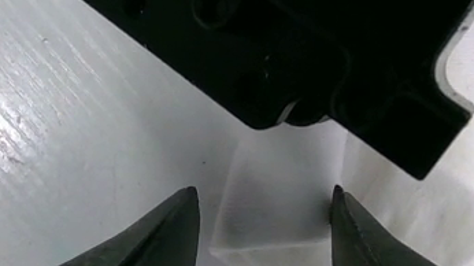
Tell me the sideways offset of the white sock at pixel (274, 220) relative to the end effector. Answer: Approximately 0.3 cm to the right.
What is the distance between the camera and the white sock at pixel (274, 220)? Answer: It's roughly 16.9 cm from the lens.
